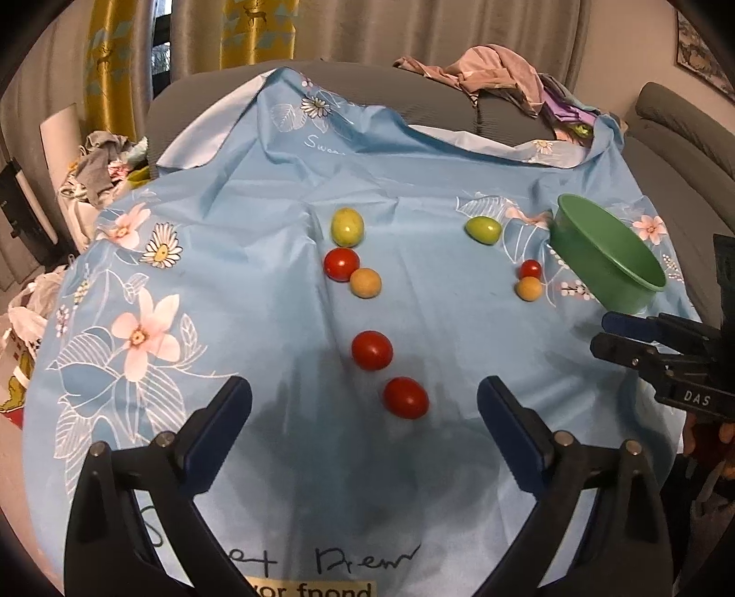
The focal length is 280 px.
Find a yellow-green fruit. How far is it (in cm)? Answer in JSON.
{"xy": [348, 227], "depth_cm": 27.3}
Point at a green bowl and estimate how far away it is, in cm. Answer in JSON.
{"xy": [603, 251], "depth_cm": 22.4}
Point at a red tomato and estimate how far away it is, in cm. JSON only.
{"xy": [404, 397], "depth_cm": 16.4}
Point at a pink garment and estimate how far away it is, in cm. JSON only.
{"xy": [488, 75], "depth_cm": 48.4}
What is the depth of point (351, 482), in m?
0.137
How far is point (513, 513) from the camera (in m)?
0.118
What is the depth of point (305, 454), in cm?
14.7
